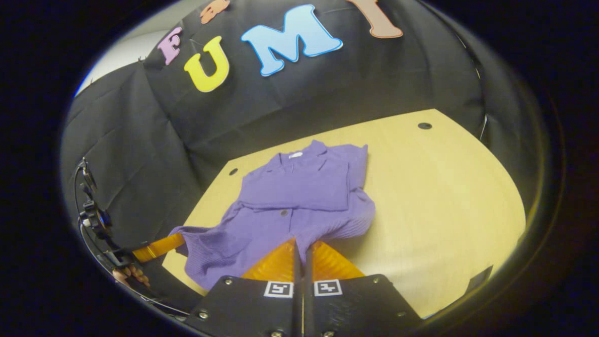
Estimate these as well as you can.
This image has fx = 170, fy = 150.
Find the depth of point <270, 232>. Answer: Maybe 0.343 m.
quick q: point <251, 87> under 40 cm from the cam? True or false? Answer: False.
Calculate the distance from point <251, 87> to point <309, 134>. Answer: About 0.345 m, straight-line.
